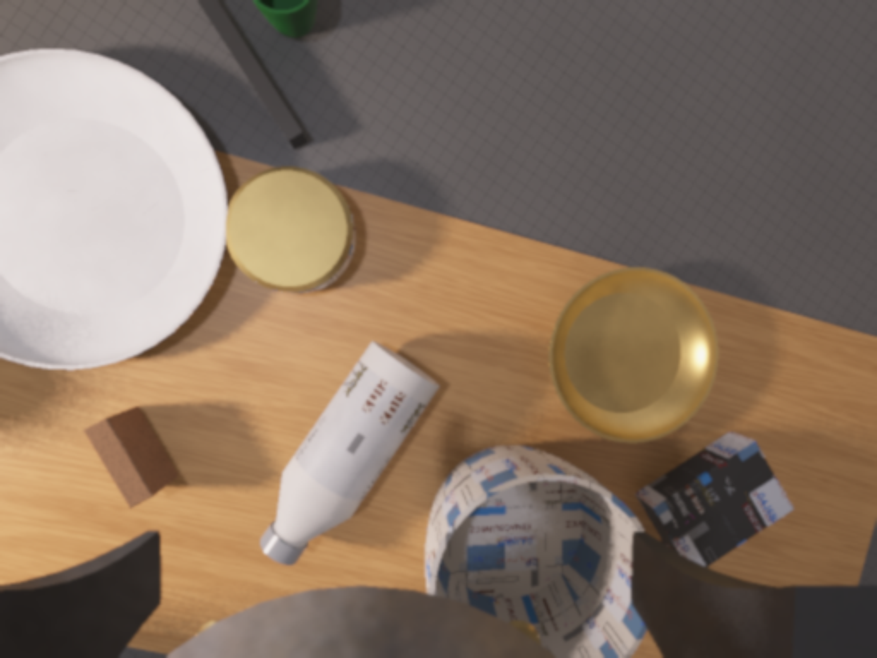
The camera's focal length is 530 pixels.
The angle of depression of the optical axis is 84 deg.
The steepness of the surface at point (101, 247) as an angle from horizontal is 0 deg.
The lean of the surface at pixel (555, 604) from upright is 8 deg.
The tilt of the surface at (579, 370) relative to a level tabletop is 0 deg.
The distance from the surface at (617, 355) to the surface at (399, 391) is 17.6 centimeters.
